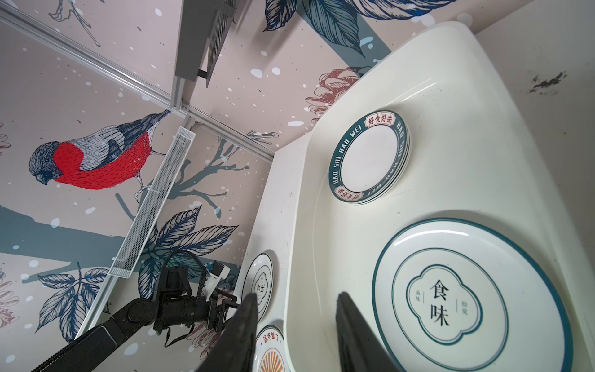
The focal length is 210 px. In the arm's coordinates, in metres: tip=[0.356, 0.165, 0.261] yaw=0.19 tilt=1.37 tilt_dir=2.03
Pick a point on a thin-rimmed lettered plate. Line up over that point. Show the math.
Thin-rimmed lettered plate: at (466, 302)
Where the gripper would land: (490, 349)
Offset right in the picture ≈ -0.001 m
Offset up in the picture ≈ 0.039 m
Picture right, in the arm's axes = (cos(yaw), sin(yaw)) = (cos(0.19), sin(0.19)) = (0.982, 0.189)
Picture up, in the arm's axes = (-sin(yaw), cos(yaw)) = (-0.189, 0.982)
Move = offset right × picture right + offset up × picture up = -0.001 × (0.982, 0.189) + 0.039 × (-0.189, 0.982) = (-0.008, 0.038) m
New position = tip + move = (0.356, 0.165) + (-0.008, 0.038) = (0.348, 0.203) m
Distance to move = √((-0.008)² + 0.038²) = 0.039 m
Lined up already (within 0.02 m)? 0.039 ≥ 0.02, so no
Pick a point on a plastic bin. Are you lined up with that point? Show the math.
Plastic bin: at (482, 112)
Where the gripper would land: (490, 349)
Offset right in the picture ≈ 0.128 m (measured in the arm's xy plane; from this camera angle, the point appears left of the landing spot)
Offset up in the picture ≈ 0.236 m
Picture right, in the arm's axes = (cos(yaw), sin(yaw)) = (cos(0.19), sin(0.19)) = (0.982, 0.189)
Picture up, in the arm's axes = (-sin(yaw), cos(yaw)) = (-0.189, 0.982)
Move = offset right × picture right + offset up × picture up = 0.128 × (0.982, 0.189) + 0.236 × (-0.189, 0.982) = (0.081, 0.256) m
New position = tip + move = (0.356, 0.165) + (0.081, 0.256) = (0.437, 0.421) m
Distance to move = √(0.081² + 0.256²) = 0.269 m
Lined up (within 0.02 m)? 0.269 ≥ 0.02, so no
